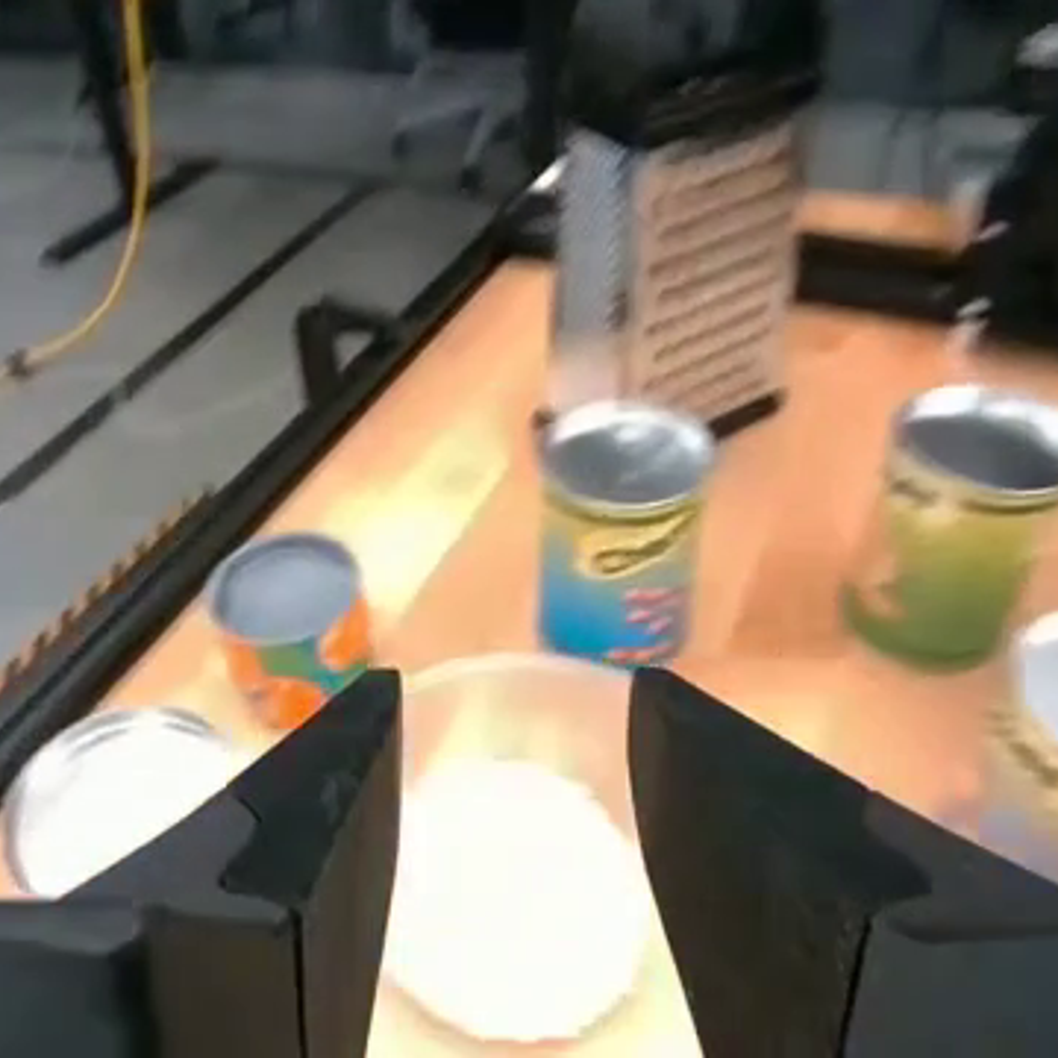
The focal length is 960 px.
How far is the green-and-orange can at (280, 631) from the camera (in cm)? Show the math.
Actual size: about 5.7 cm
Edge pixels: (227, 649), (364, 605)
Size in pixels = sqrt((364 - 227)^2 + (649 - 605)^2) = 144 px
Distance from the camera = focal length * actual size / size in pixels = 960 * 5.7 / 144 = 38.0 cm
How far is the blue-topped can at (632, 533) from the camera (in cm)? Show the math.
Actual size: about 5.9 cm
Edge pixels: (545, 533), (697, 533)
Size in pixels = 697 - 545 = 152 px
Distance from the camera = focal length * actual size / size in pixels = 960 * 5.9 / 152 = 37.3 cm
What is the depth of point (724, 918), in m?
0.079
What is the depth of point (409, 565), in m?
0.476
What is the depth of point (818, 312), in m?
0.612
